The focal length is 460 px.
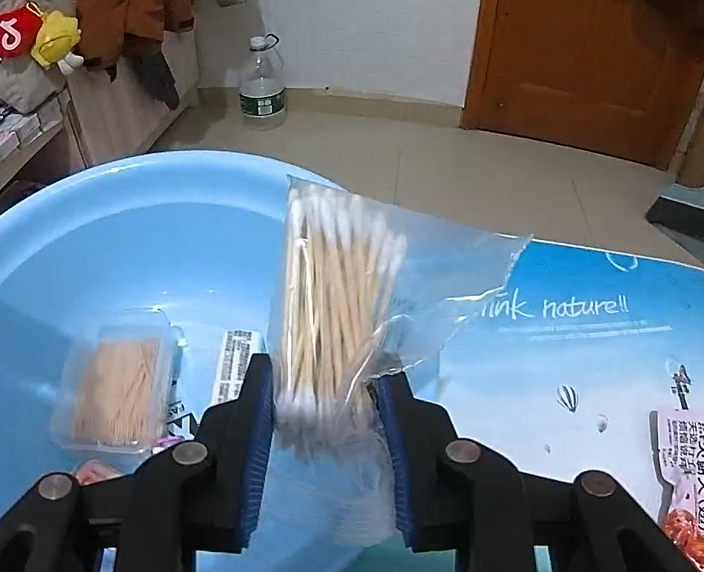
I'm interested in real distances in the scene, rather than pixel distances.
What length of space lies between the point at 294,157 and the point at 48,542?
141.3cm

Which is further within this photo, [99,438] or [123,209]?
[123,209]

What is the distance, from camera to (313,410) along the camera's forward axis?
0.362 feet

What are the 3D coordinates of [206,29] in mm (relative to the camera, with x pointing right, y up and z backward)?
(-515, 918, -1377)

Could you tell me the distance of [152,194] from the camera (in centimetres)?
25.1

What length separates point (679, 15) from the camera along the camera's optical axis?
3.183 ft

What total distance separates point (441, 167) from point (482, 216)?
0.245 meters

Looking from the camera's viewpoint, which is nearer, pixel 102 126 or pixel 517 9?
pixel 102 126

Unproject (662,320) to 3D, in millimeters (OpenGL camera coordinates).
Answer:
(251, -33, -304)

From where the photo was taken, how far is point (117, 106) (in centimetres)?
104.1

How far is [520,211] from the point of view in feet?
4.139

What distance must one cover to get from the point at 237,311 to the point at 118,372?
0.276 ft

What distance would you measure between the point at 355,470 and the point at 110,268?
219mm

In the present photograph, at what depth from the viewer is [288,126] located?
59.53 inches

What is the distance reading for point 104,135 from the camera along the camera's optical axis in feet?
3.380

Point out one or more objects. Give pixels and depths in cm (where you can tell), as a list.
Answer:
- table (618, 354): 28.2 cm
- snack packet (690, 488)
- white labelled packet (235, 365)
- basin (24, 272): 21.8 cm

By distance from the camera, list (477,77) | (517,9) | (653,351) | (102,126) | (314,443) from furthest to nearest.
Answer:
(477,77)
(517,9)
(102,126)
(653,351)
(314,443)

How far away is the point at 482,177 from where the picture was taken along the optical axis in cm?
136.6
